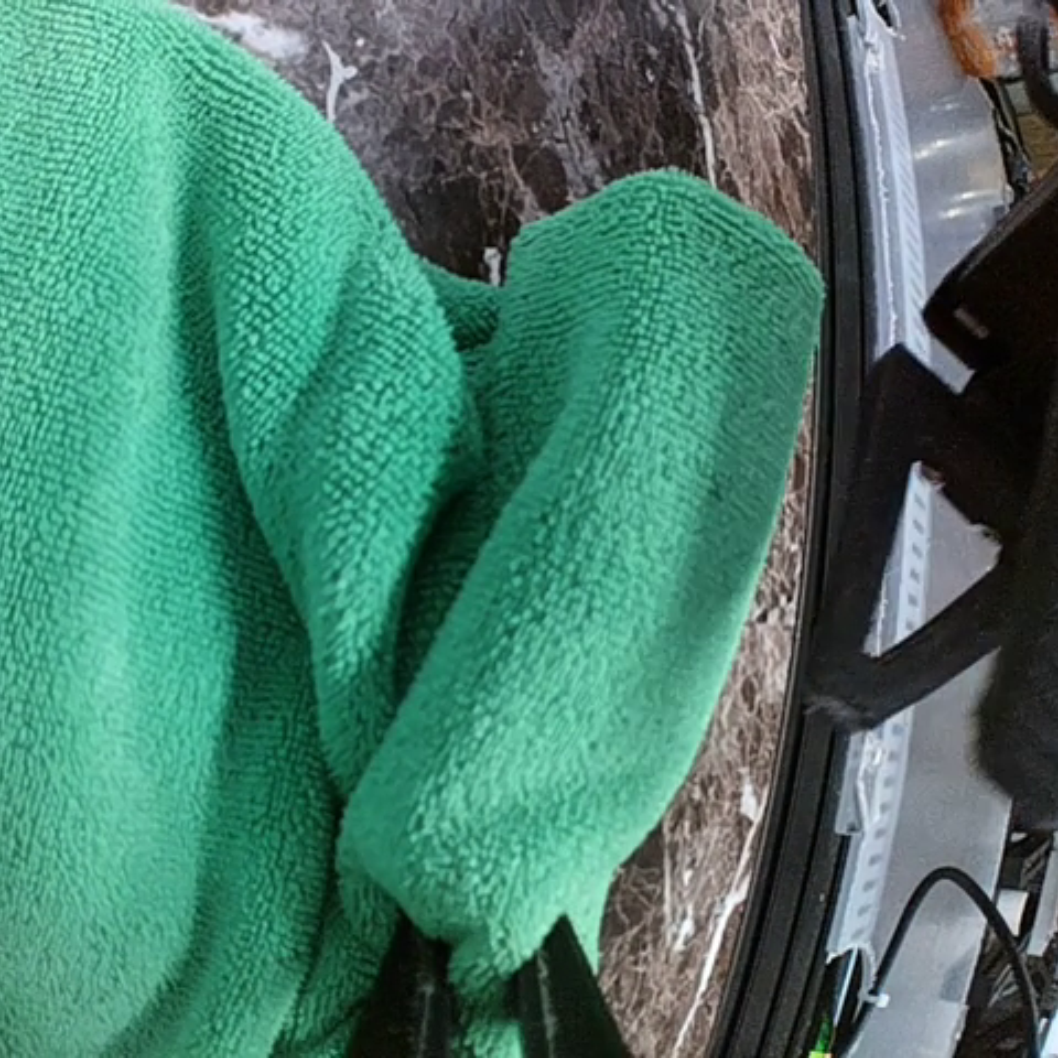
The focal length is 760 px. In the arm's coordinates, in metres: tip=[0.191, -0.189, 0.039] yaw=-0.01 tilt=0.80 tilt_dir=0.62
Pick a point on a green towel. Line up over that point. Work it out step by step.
Green towel: at (267, 585)
Going straight down, the gripper lands at: (425, 900)
Error right in the picture ≈ -0.020 m
Error up in the picture ≈ 0.047 m
Picture right, in the arm's axes = (cos(yaw), sin(yaw)) = (cos(-0.01), sin(-0.01)) = (1.000, -0.010)
Picture up, in the arm's axes = (-sin(yaw), cos(yaw)) = (0.010, 1.000)
Move = error right × picture right + error up × picture up = -0.020 × (1.000, -0.010) + 0.047 × (0.010, 1.000) = (-0.020, 0.047) m
New position = tip + move = (0.191, -0.189) + (-0.020, 0.047) = (0.171, -0.142) m
Length of the move = √((-0.020)² + 0.047²) = 0.051 m
Lined up before moving (within 0.02 m)? 0.051 ≥ 0.02, so no
